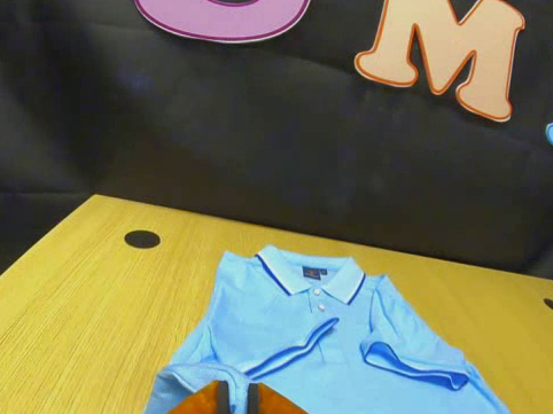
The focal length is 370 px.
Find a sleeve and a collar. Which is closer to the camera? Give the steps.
Sleeve: at (406, 349), depth: about 37.7 cm
Collar: at (283, 263), depth: about 50.3 cm
Depths: 37.7 < 50.3
Closer: sleeve
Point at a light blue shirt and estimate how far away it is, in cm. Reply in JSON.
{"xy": [309, 328], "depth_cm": 39.6}
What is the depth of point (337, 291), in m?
0.472
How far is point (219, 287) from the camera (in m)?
0.442
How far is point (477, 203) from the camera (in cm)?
59.0
